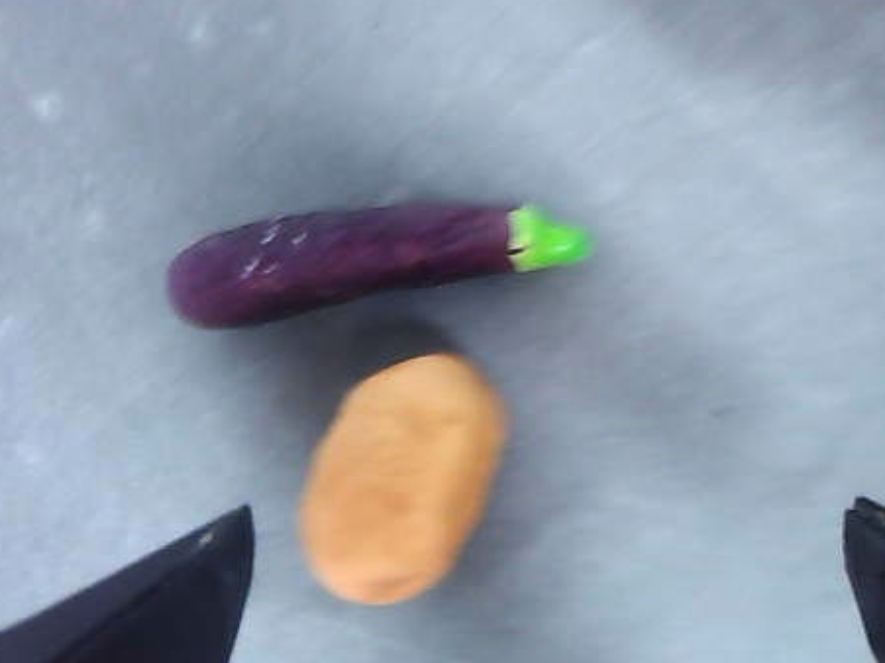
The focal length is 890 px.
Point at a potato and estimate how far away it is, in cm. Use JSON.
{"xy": [403, 479], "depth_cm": 30.2}
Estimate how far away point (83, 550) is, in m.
0.374
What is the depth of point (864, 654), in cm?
8.7
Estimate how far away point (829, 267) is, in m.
0.355
